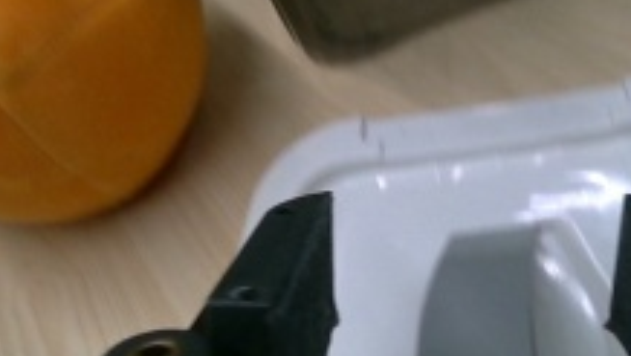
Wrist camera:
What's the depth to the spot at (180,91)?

Looks like 23.0 cm.

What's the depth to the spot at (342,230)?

Looks like 21.1 cm.

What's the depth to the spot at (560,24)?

Looks like 24.9 cm.

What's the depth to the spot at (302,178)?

Looks like 21.9 cm.

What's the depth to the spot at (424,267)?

Looks like 19.1 cm.

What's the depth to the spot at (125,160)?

Looks like 22.2 cm.

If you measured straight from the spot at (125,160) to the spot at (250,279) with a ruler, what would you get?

15.5 cm

